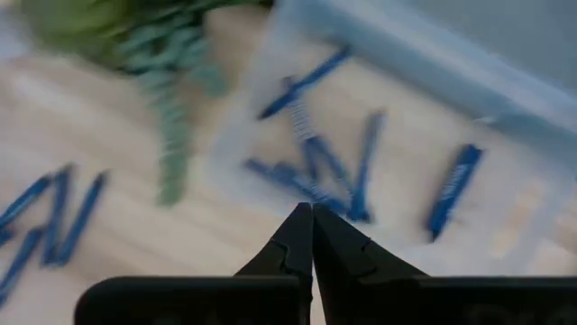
1. Distance of the spot at 185,271 from the lens?
Roughly 0.250 meters.
2. Distance of the spot at 277,143 from the lens?
Roughly 0.243 meters.
3. Distance of the spot at 220,273 from the lens?
Roughly 0.251 meters.
4. Distance of the spot at 457,51 from the lens?
Roughly 0.196 meters.
5. Distance of the spot at 41,234 from the lens?
Roughly 0.245 meters.
6. Distance of the spot at 433,224 from the lens?
Roughly 0.247 meters.
7. Determine the distance from the spot at 433,224 to the spot at 260,285.
Roughly 0.250 meters.
8. Tell me the distance from the viewpoint to the spot at 260,285.
Roughly 0.035 meters.
